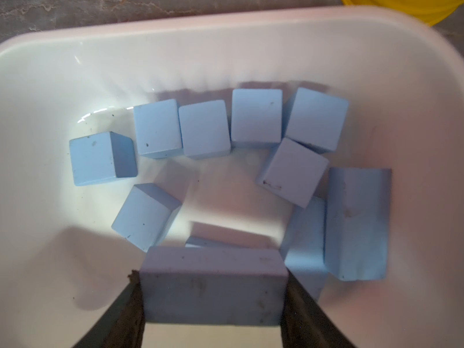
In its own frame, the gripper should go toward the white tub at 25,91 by 112 mm left and 75 mm up.
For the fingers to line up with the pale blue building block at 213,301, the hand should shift 1 mm right.
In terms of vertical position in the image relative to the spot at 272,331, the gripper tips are further up.
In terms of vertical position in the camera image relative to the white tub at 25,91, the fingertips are further down.
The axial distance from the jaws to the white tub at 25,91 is 61 mm.
